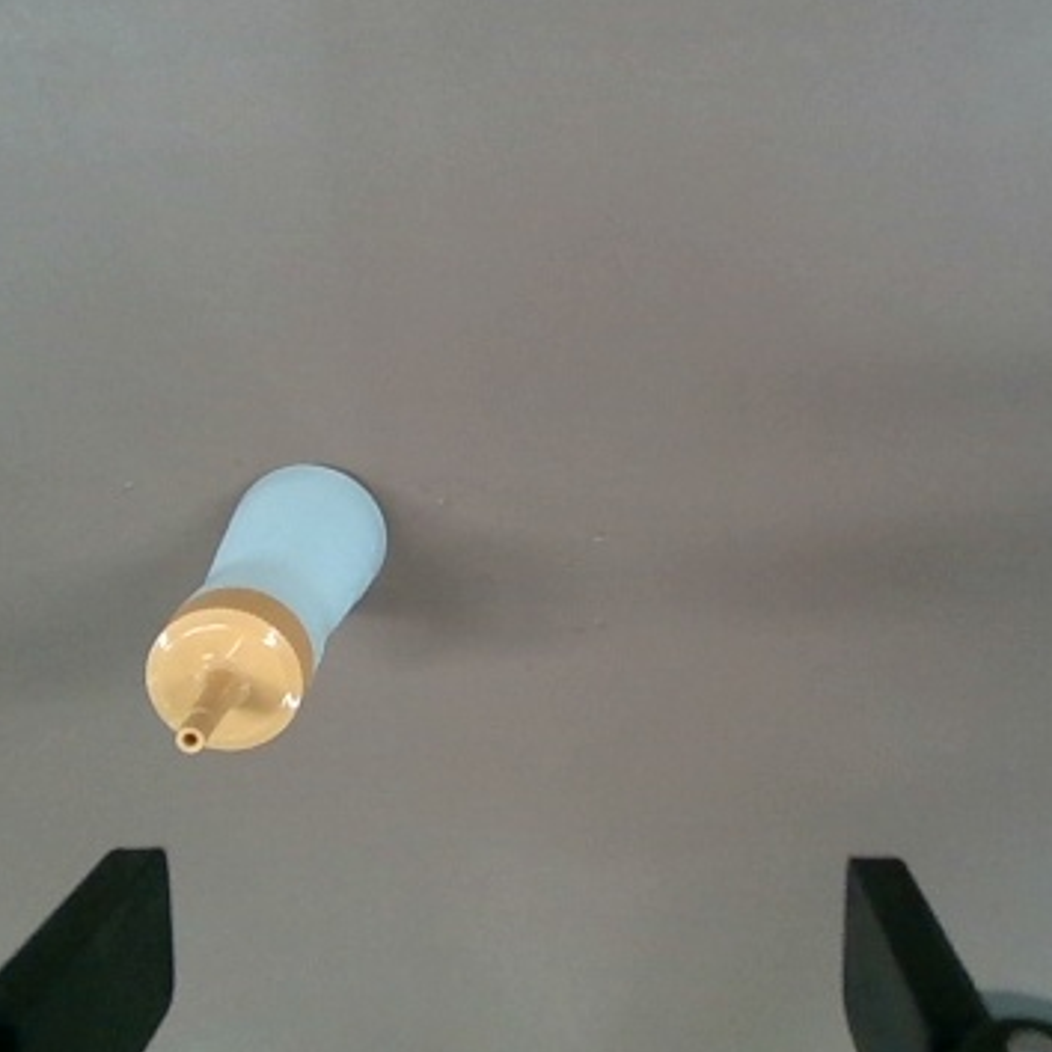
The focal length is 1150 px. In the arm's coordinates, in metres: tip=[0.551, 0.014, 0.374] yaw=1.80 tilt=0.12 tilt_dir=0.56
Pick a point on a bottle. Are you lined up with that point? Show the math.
Bottle: at (304, 545)
Spot straight below the gripper: (528, 407)
Offset right in the image ≈ -0.090 m
Offset up in the image ≈ -0.040 m
Image right, in the arm's axes = (cos(yaw), sin(yaw)) = (cos(1.80), sin(1.80)) = (-0.227, 0.974)
Image up, in the arm's axes = (-sin(yaw), cos(yaw)) = (-0.974, -0.227)
Move = offset right × image right + offset up × image up = -0.090 × (-0.227, 0.974) + (-0.040) × (-0.974, -0.227) = (0.059, -0.079) m
Goal = tip + move = (0.551, 0.014) + (0.059, -0.079) = (0.610, -0.065) m
Distance to move = √(0.059² + (-0.079)²) = 0.099 m
Lined up (within 0.02 m)? 0.099 ≥ 0.02, so no
